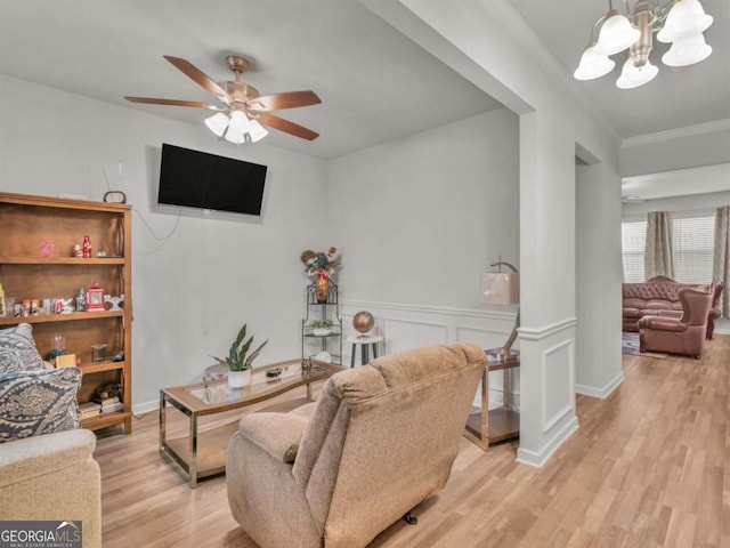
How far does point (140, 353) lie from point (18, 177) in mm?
1646

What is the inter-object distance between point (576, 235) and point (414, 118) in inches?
79.7

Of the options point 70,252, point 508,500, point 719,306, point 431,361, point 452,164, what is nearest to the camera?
point 431,361

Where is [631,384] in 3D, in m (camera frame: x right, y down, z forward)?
(2.89, 1.19, 4.12)

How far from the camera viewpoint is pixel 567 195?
292cm

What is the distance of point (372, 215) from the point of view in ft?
14.6

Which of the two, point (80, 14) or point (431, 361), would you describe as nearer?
point (431, 361)

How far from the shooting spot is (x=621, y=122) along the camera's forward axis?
359cm

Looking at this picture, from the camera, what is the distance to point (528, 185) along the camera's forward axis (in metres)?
2.54

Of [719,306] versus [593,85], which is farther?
[719,306]

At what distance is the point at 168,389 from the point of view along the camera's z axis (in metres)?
2.56

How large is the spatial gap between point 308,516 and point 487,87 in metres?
2.32

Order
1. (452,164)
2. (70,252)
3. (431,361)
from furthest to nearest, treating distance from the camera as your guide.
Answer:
1. (452,164)
2. (70,252)
3. (431,361)

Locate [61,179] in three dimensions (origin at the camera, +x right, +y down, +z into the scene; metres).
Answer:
(-2.41, -0.74, 3.01)

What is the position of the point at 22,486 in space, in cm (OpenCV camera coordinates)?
(-103, 64, 114)

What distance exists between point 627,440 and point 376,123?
132 inches

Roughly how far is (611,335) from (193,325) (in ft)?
14.0

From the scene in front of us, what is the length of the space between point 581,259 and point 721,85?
1.69m

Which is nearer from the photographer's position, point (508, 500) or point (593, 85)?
point (508, 500)

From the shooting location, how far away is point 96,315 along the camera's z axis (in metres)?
2.85

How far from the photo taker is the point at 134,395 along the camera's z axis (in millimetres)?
3389

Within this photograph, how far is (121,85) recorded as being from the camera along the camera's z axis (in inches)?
114

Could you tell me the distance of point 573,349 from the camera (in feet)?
10.0
